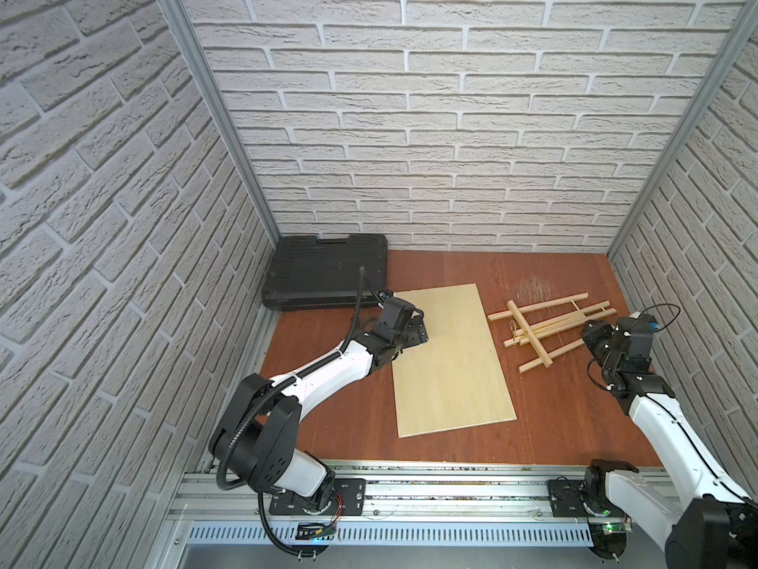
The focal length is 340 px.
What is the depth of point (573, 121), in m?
0.909
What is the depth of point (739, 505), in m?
0.414
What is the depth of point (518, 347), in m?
0.991
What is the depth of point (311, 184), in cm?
105.2
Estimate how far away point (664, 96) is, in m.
0.855
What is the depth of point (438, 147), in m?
0.964
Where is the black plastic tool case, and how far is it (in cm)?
(307, 273), 107.3 cm
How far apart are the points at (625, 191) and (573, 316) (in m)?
0.423
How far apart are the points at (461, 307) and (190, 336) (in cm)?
71.1
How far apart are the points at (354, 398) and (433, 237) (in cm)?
60.5
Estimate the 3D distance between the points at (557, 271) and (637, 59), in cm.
61.8
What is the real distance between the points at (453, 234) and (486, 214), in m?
0.135
